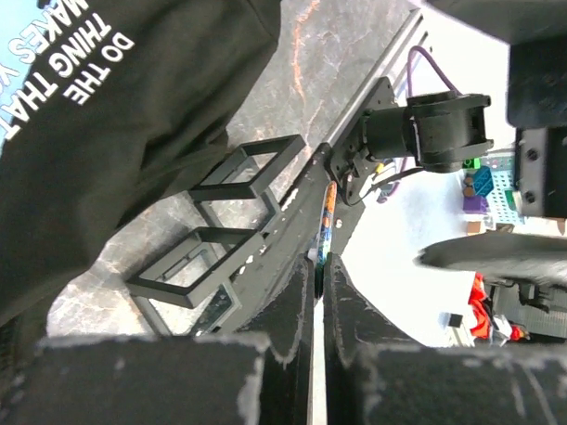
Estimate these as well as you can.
Seen from the camera, pixel 296,52 lies at a depth of 417 mm.
The distance from the camera to pixel 215,252 is 333 mm.
Of pixel 104,238 and pixel 390,187, the one with the larger depth is pixel 390,187.
Measured from the camera, the farther of pixel 173,122 and pixel 259,160 is pixel 259,160.
